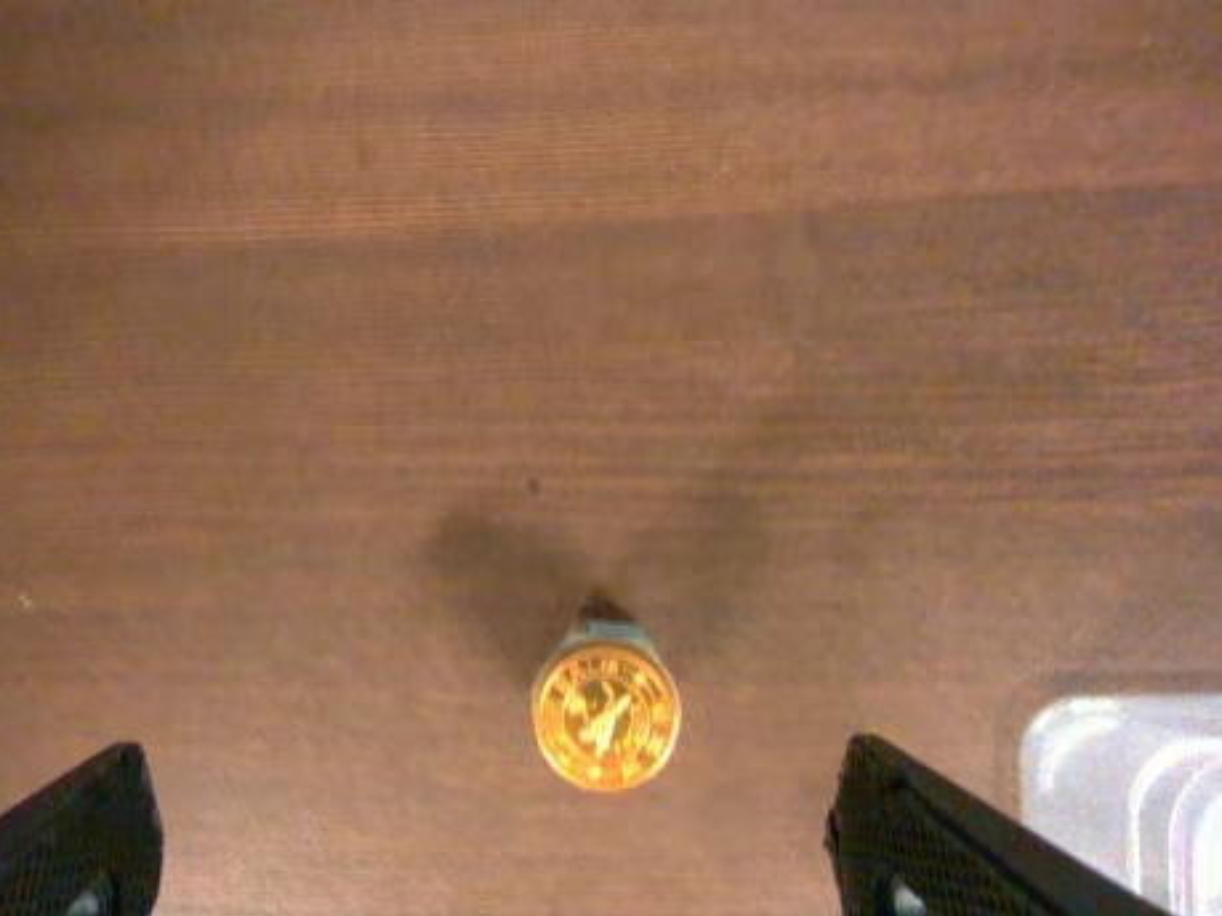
<question>Find the true width of the small gold-topped jar at (611, 725). Answer in meters. Tell me briefly.</question>
<answer>0.04 m or so.</answer>
<question>Please give distance of the wooden table at (185, 320) from the container at (1180, 786). Answer in meters. Tell me briefly.</question>
<answer>Around 0.36 m.</answer>
